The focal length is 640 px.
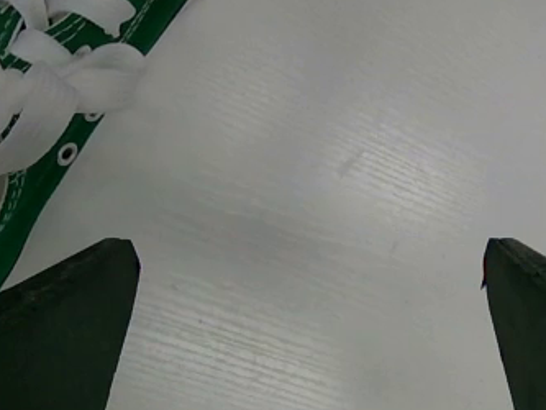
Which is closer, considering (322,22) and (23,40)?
(23,40)

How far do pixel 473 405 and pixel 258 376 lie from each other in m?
0.131

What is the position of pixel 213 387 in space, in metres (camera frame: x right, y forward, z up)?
(-0.026, 0.298, -0.083)

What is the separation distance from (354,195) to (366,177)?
0.010 metres

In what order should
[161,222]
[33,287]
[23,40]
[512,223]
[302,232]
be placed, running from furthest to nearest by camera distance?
[512,223]
[302,232]
[161,222]
[23,40]
[33,287]

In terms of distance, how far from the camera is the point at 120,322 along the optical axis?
14.5 cm

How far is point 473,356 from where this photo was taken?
1.137 feet

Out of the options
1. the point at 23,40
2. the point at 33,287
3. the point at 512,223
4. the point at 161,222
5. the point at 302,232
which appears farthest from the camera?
the point at 512,223

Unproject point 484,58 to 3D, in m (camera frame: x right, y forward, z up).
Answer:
(0.108, 0.316, 0.075)

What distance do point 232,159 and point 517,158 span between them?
0.517ft

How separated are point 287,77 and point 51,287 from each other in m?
0.188

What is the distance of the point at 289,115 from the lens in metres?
0.287

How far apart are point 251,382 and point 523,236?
16.7 centimetres

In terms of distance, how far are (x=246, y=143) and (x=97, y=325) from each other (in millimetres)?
160

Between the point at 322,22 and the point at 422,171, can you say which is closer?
the point at 322,22

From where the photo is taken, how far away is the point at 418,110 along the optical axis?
30.9cm

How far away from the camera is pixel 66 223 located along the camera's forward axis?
0.867 feet

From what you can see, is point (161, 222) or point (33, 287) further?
point (161, 222)

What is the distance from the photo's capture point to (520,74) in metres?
0.325

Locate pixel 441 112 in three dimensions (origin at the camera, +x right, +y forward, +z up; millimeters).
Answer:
(85, 313, 46)

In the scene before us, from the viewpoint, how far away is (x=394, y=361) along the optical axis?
1.082 feet

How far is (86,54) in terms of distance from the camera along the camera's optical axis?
0.592 feet

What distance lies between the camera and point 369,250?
1.027 feet
